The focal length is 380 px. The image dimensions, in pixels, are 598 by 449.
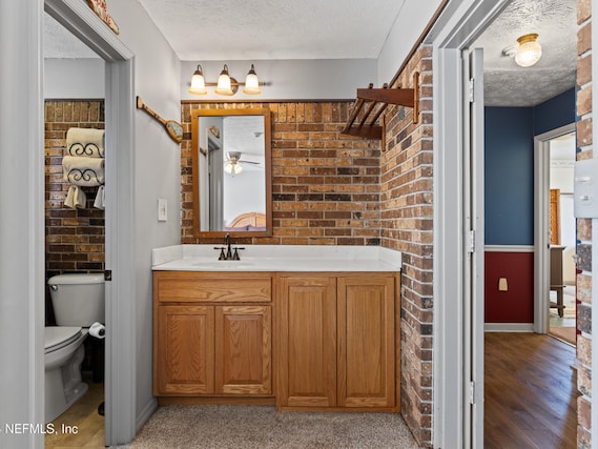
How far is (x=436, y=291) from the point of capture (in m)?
1.83

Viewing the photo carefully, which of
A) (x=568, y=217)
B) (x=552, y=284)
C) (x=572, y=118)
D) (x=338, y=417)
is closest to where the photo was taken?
(x=338, y=417)

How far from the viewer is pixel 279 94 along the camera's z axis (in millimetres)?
2856

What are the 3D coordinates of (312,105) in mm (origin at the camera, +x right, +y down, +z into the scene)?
(104, -904, 2867)

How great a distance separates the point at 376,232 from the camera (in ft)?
9.37

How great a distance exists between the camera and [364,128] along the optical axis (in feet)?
9.04

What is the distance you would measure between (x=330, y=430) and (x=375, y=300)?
2.51 feet

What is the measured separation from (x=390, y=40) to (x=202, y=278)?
1941mm

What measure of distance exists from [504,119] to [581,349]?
3.69m

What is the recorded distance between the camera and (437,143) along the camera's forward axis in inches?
71.0

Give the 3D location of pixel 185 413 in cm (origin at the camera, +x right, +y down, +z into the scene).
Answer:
(-69, 114, 228)

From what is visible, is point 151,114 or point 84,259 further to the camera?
point 84,259

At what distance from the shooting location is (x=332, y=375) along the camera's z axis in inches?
88.4

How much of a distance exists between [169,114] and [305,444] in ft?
7.30

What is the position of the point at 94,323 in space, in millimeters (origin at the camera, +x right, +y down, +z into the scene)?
(-1396, 673, 2566)

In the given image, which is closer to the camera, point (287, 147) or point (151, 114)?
point (151, 114)

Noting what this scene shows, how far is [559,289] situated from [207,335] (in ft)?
14.4

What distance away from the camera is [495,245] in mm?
3966

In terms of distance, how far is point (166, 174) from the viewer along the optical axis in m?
2.56

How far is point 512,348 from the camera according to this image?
3.40 metres

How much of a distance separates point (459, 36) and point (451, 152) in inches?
19.9

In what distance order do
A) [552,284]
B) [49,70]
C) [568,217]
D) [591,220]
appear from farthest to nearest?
[568,217]
[552,284]
[49,70]
[591,220]

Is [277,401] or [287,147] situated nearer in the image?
[277,401]
